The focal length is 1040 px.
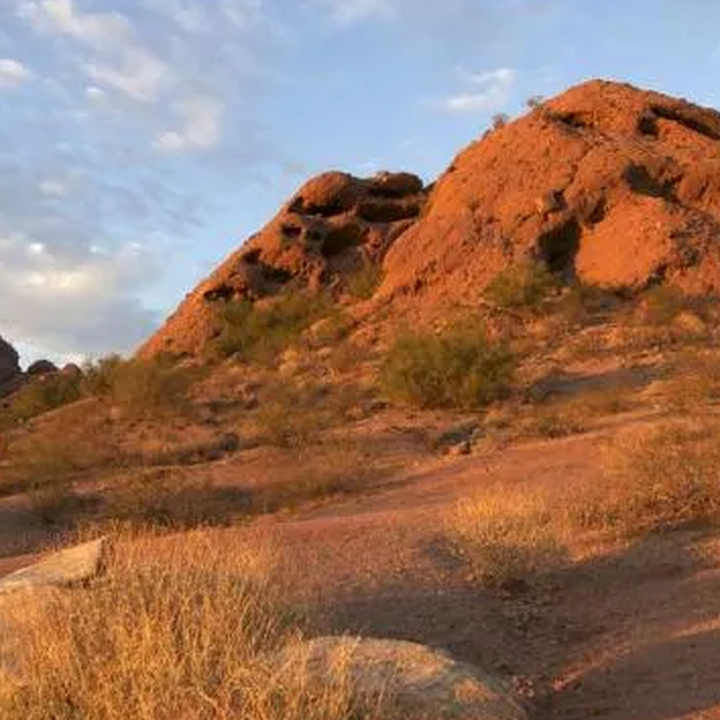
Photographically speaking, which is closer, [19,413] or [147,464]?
[147,464]

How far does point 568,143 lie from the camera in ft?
93.4

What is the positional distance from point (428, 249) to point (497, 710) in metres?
24.1

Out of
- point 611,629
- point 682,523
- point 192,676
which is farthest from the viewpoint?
point 682,523

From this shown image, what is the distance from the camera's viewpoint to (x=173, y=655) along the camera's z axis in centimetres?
401

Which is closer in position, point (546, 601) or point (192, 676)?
point (192, 676)

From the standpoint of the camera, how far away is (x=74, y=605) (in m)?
5.12

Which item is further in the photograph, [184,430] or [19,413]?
[19,413]

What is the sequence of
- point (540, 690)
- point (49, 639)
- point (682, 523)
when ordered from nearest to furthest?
point (49, 639) → point (540, 690) → point (682, 523)

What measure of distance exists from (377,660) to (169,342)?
25.7 meters

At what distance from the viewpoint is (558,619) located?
7.06 m

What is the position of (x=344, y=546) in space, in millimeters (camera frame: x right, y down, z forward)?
(-132, 1562, 8744)

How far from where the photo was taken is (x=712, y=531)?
27.6ft

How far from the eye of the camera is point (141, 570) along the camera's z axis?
5414 mm

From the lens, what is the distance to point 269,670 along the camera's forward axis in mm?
3972

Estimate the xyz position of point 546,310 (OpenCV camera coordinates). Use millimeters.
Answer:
(4276, -1152, 24019)

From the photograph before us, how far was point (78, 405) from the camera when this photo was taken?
24.6 meters

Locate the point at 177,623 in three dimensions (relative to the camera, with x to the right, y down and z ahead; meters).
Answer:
(-0.83, 1.20, 4.74)

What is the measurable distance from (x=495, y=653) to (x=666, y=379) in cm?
1283

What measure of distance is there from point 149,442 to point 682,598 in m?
12.7

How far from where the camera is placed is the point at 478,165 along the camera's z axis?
30.0m

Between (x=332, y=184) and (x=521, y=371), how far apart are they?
15048mm

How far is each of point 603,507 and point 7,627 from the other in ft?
17.9
